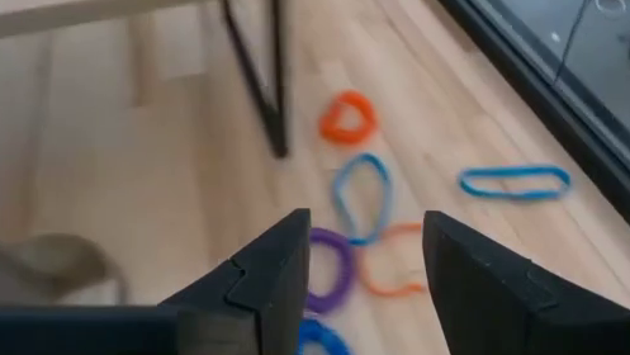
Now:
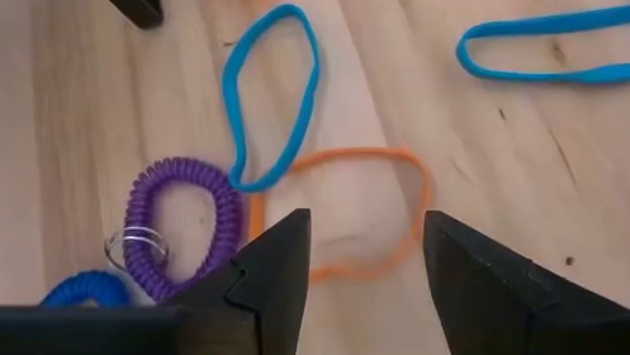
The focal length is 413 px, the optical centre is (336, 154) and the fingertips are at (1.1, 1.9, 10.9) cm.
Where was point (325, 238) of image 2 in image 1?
[401, 272]
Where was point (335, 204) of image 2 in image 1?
[405, 254]
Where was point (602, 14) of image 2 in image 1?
[519, 169]
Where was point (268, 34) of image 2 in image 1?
[356, 167]
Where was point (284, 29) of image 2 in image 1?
[365, 166]
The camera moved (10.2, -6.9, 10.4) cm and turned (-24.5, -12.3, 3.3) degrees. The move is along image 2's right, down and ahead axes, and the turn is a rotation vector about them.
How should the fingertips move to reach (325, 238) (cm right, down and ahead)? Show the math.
Match in image 1: (401, 272)
Lens distortion: small
Corrected for the turn = (401, 272) rotated by (24.5, 12.3, -3.3) degrees = (497, 86)
Parallax in x = 497 - 325 = 172 px
Pixels from centre = 497 - 336 = 161 px
Depth = (focal length * move right - pixels from centre * move ahead) / parallax = (413 * 10.2 - 161 * 10.4) / 172 = (4212.6 - 1674.4) / 172 = 2538.2 / 172 = 14.8 cm
Right of the camera = (x - centre x) * depth / focal length = (325 - 336) * 14.8 / 413 = -0.4 cm
Down from the camera = (y - centre y) * depth / focal length = (238 - 154) * 14.8 / 413 = 3.0 cm
Offset = (right, down, depth) - fingertips = (-0.4, 3.0, 14.8) - (1.1, 1.9, 10.9) = (-1.5, 1.1, 3.9) cm
Between the fingers? no
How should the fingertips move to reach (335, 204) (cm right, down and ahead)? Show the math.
Match in image 1: (405, 254)
Lens distortion: small
Corrected for the turn = (405, 254) rotated by (24.5, 12.3, -3.3) degrees = (502, 67)
Parallax in x = 502 - 335 = 167 px
Pixels from centre = 502 - 336 = 166 px
Depth = (focal length * move right - pixels from centre * move ahead) / parallax = (413 * 10.2 - 166 * 10.4) / 167 = (4212.6 - 1726.4) / 167 = 2486.2 / 167 = 14.9 cm
Right of the camera = (x - centre x) * depth / focal length = (335 - 336) * 14.9 / 413 = 0.0 cm
Down from the camera = (y - centre y) * depth / focal length = (204 - 154) * 14.9 / 413 = 1.8 cm
Offset = (right, down, depth) - fingertips = (0.0, 1.8, 14.9) - (1.1, 1.9, 10.9) = (-1.1, -0.1, 4.0) cm
Between the fingers? no
